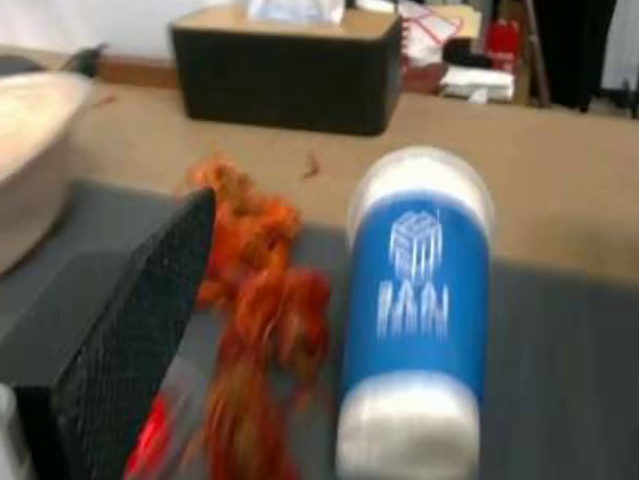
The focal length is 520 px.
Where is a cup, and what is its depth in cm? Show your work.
Pixel: (415, 298)
Edges: (346, 319), (487, 328)
Apparent size = √((487 - 346)² + (328 - 319)²) = 141 px
True size ≈ 7.1 cm
Distance = focal length × true size / apparent size = 520 × 7.1 / 141 = 26.2 cm
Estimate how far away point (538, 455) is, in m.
0.265
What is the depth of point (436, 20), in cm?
112.5
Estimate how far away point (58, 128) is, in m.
0.366
